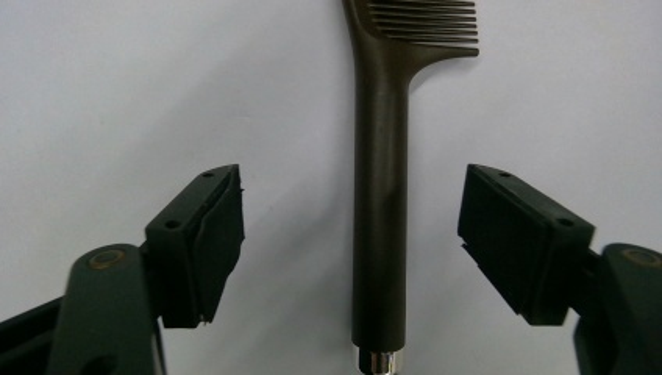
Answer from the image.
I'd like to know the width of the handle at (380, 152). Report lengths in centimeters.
1.8cm
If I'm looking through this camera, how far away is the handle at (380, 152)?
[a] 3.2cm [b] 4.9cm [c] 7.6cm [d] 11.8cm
d
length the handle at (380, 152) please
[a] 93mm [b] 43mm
a
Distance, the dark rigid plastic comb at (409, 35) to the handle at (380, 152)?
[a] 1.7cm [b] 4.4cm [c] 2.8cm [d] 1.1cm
b
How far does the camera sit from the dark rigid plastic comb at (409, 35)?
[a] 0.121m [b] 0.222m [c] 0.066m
a
